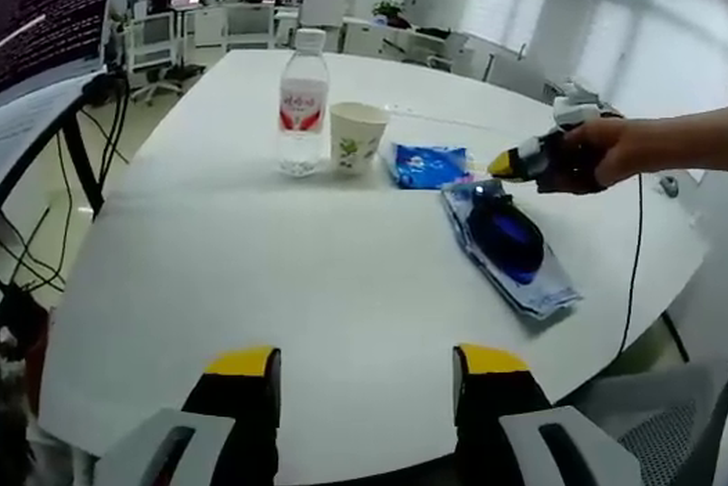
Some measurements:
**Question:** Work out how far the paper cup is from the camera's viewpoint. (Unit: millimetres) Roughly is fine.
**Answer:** around 337 millimeters

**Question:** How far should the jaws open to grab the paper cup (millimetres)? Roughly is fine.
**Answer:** around 63 millimeters

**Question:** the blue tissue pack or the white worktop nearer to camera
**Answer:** the white worktop

